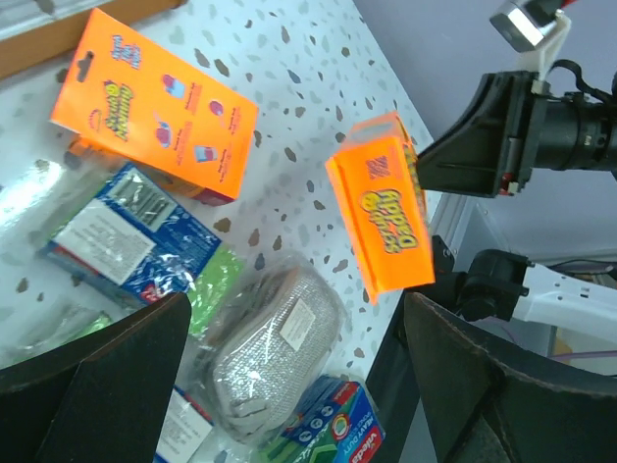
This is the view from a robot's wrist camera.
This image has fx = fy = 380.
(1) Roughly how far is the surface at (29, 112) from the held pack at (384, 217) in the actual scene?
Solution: 27 centimeters or so.
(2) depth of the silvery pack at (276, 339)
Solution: It's roughly 34 centimeters from the lens.
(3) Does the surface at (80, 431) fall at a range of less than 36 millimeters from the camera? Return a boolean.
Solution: False
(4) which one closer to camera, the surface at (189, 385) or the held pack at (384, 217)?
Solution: It's the held pack at (384, 217).
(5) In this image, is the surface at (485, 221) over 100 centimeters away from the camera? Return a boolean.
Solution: False
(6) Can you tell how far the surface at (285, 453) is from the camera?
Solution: Around 34 centimeters.
